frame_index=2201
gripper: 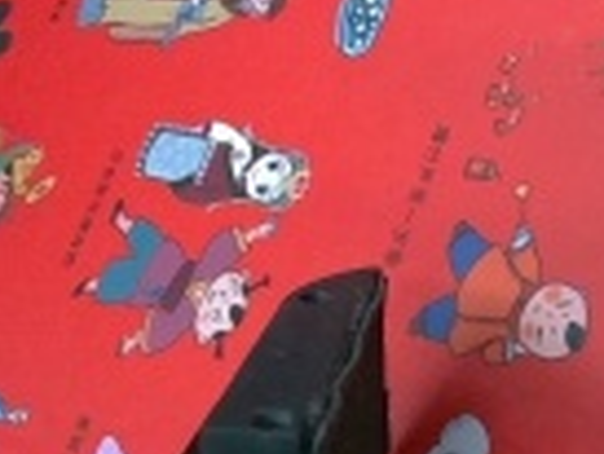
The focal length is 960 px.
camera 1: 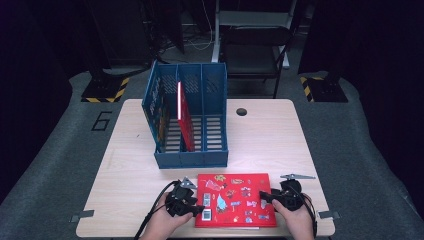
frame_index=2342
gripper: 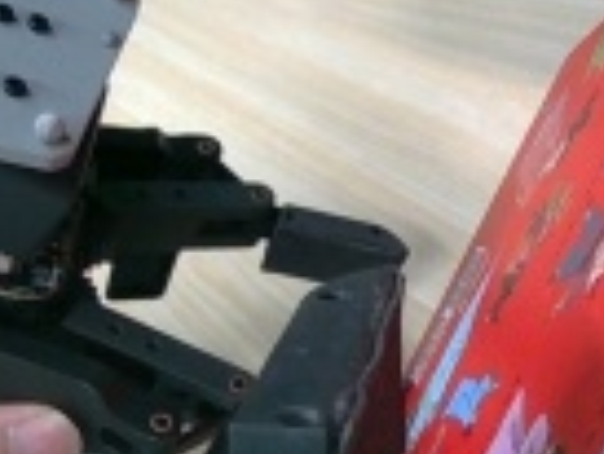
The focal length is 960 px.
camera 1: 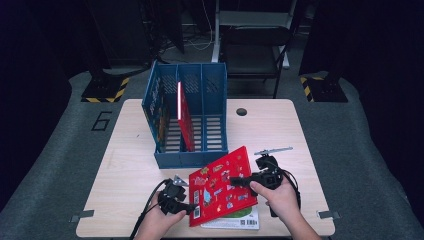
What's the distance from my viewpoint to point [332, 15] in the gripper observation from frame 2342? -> approximately 40.7 centimetres
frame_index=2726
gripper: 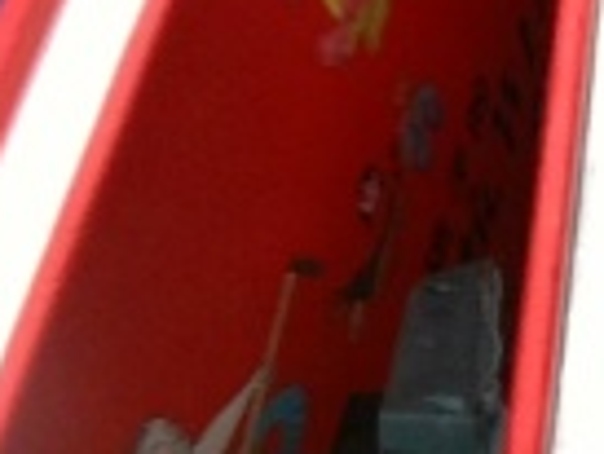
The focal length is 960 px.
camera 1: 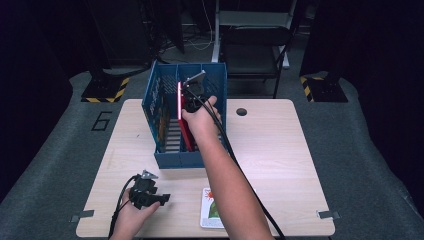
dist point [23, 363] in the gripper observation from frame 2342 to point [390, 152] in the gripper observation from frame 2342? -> approximately 16.1 centimetres
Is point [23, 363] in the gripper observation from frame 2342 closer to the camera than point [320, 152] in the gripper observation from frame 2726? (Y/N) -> N
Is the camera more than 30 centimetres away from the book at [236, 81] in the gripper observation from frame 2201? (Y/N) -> N
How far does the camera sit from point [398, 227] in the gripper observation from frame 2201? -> approximately 10.7 centimetres
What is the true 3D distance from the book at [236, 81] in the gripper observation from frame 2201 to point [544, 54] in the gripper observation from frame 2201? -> approximately 5.1 centimetres
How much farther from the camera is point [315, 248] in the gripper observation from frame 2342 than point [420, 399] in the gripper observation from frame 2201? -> 19.5 centimetres
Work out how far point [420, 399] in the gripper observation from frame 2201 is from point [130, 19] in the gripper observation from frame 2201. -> approximately 9.5 centimetres
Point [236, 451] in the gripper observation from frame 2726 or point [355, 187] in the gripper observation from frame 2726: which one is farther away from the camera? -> point [355, 187] in the gripper observation from frame 2726
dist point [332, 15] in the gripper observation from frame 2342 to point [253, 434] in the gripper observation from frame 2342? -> approximately 34.9 centimetres
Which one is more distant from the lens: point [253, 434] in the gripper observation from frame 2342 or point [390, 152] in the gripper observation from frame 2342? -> point [390, 152] in the gripper observation from frame 2342
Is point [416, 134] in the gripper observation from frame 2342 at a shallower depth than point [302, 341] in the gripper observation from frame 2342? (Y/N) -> N
